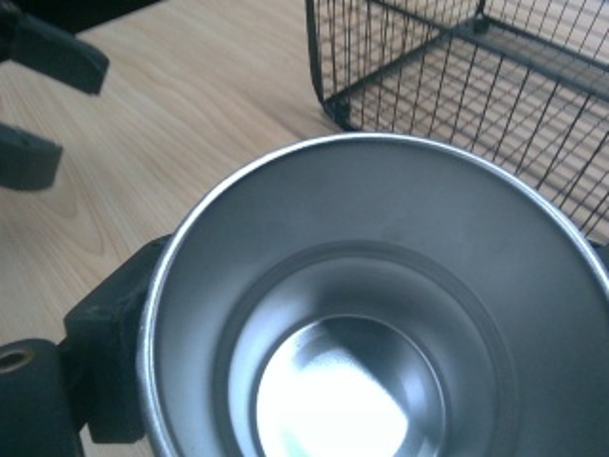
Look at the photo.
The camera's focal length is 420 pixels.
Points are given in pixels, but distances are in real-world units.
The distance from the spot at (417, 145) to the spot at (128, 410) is 68 millimetres.
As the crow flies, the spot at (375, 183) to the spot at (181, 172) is 229 millimetres.
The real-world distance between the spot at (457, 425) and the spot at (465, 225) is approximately 46 millimetres.
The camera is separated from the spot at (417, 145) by 78 millimetres.
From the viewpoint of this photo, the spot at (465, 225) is 83 millimetres away.
